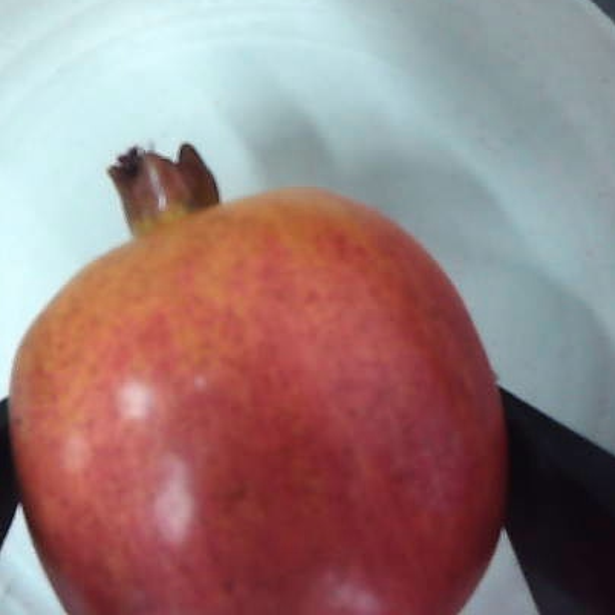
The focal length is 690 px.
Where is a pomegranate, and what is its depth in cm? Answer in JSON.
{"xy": [254, 404], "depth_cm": 8.0}
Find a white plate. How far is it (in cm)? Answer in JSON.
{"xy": [351, 40], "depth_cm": 16.2}
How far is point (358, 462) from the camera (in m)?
0.080
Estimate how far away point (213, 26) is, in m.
0.163
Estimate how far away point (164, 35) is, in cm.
16.4
